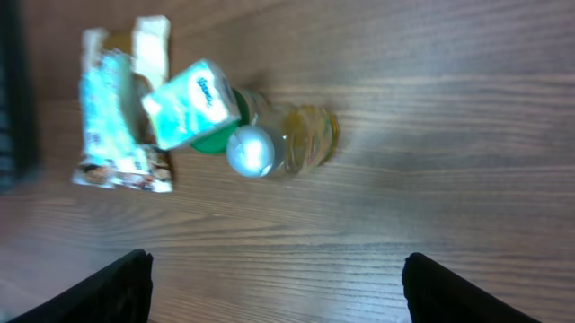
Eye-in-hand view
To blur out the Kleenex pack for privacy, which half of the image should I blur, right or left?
left
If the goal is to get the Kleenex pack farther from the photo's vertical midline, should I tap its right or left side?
right
